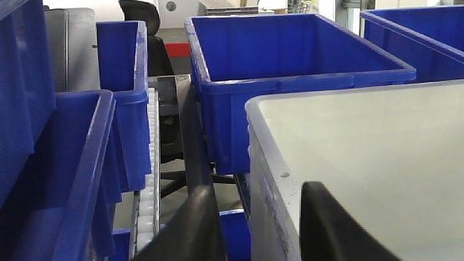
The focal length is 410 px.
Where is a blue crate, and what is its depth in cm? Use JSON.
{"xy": [21, 63], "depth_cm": 41.1}
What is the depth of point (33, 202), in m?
0.568
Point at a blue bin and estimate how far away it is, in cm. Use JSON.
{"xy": [246, 57], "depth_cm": 103.7}
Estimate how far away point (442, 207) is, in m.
0.512
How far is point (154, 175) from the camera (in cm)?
70.2
